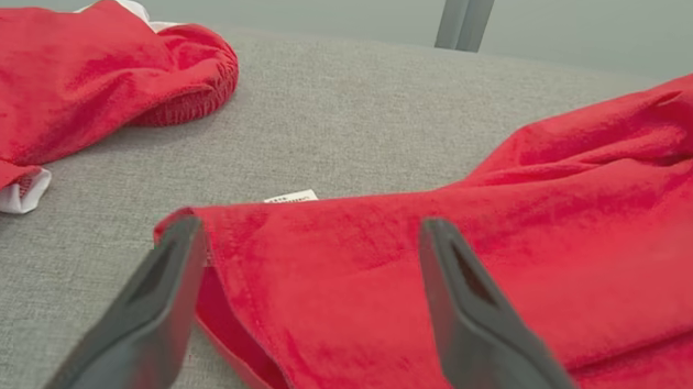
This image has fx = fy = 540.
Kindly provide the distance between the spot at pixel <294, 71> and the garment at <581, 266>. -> 230 mm.
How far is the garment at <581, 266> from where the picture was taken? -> 223 mm.
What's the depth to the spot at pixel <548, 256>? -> 231 mm.
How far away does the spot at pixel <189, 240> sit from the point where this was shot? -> 94 mm.
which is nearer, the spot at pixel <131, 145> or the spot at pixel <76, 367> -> The spot at pixel <76, 367>.
